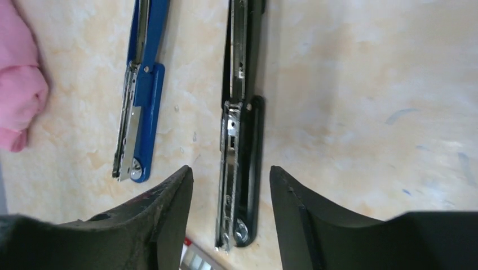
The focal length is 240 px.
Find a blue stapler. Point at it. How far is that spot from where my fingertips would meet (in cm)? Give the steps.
Where the fingertips would meet: pixel (232, 170), depth ≈ 14.9 cm
Blue stapler: pixel (145, 70), depth ≈ 25.0 cm
Ahead = object depth - fingertip depth = 25.0 - 14.9 = 10.1 cm
Right of the fingertips ≈ -9.3 cm
Down from the fingertips ≈ -8.9 cm
Total distance = sqrt(ahead^2 + right^2 + down^2) = sqrt(10.1^2 + (-9.3)^2 + (-8.9)^2) = 16.4 cm
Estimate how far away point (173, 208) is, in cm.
10.3
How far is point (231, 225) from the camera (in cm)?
23.4
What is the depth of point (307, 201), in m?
0.089
